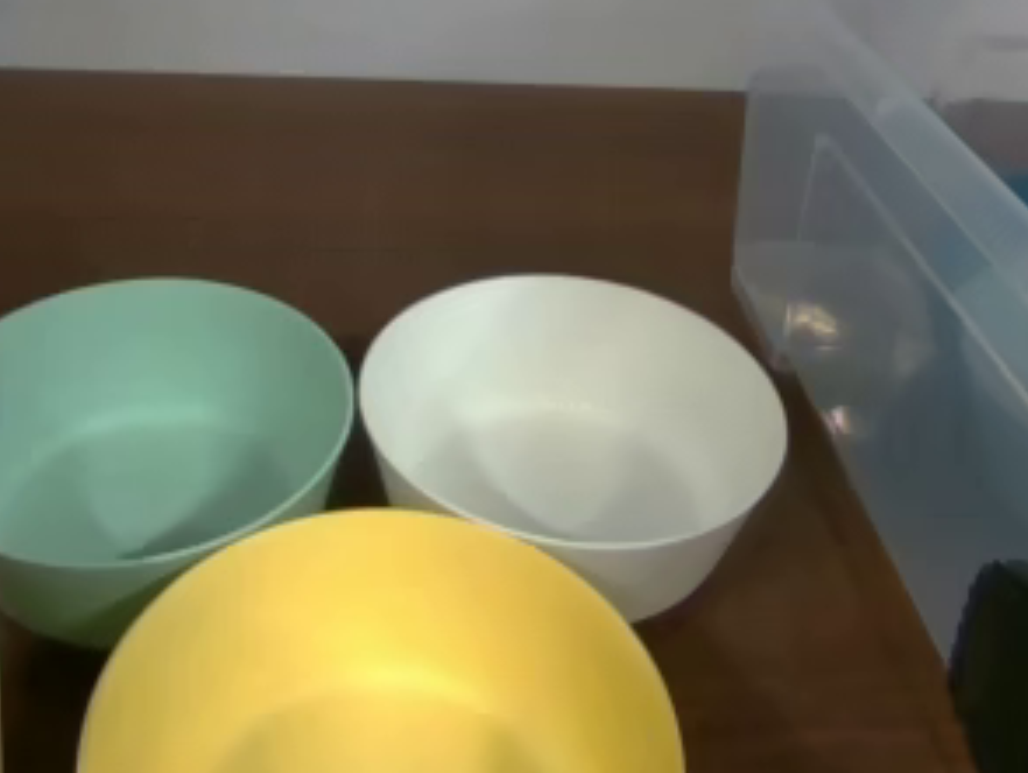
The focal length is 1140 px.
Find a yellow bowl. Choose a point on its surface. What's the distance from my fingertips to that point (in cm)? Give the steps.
Where the fingertips would meet: at (414, 629), depth ≈ 9.5 cm
Yellow bowl: at (379, 694), depth ≈ 28.3 cm
Forward = object depth - fingertip depth = 28.3 - 9.5 = 18.8 cm
Right of the fingertips ≈ -1.1 cm
Down from the fingertips ≈ 8.3 cm
Total distance = √(forward² + right² + down²) = √(18.8² + (-1.1)² + 8.3²) = 20.6 cm
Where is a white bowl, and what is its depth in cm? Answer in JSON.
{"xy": [575, 417], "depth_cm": 37.9}
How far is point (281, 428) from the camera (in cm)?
35.4
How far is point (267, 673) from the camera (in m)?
0.274
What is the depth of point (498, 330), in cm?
37.4
